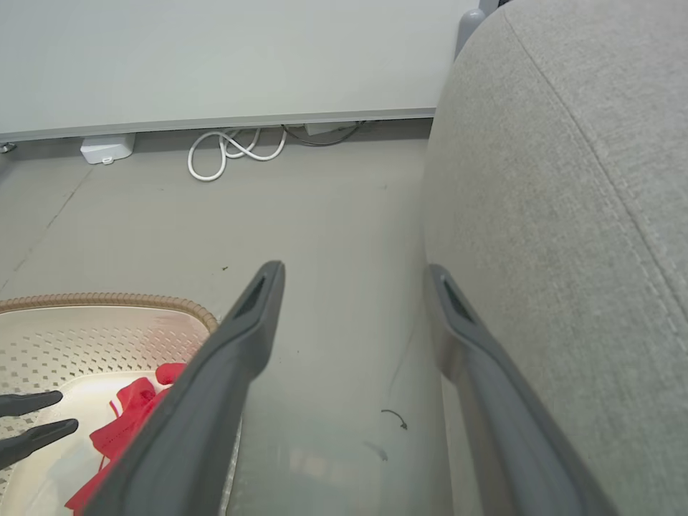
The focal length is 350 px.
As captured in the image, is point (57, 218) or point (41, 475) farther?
point (57, 218)

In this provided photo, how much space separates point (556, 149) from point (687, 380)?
115 mm

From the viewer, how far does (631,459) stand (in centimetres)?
9.9

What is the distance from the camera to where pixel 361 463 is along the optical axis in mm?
372

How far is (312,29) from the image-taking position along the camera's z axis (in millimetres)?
539

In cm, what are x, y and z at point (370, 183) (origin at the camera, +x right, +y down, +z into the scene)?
(4.7, -13.8, 64.5)

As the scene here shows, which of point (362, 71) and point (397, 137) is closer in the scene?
point (362, 71)

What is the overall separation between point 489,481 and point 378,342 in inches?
15.86

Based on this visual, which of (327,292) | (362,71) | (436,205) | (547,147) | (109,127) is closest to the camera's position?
(547,147)

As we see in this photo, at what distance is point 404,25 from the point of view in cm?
53.3

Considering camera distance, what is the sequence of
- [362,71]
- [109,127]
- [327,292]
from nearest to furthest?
[327,292] → [362,71] → [109,127]

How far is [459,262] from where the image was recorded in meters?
0.244

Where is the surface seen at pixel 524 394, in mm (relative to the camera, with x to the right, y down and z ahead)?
(35, 26, 65)

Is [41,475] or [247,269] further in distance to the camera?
[247,269]

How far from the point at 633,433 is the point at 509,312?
7.4cm

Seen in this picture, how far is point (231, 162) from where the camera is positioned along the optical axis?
70.3 centimetres

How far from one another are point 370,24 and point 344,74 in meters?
0.090

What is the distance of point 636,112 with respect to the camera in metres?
0.149

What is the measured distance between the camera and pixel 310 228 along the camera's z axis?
58.6cm

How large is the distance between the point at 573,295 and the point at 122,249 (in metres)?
0.637

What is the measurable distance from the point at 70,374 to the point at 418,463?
1.365ft

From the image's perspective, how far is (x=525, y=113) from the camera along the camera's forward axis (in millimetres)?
196

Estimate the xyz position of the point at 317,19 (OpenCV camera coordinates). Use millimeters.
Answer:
(-41, -366, 528)
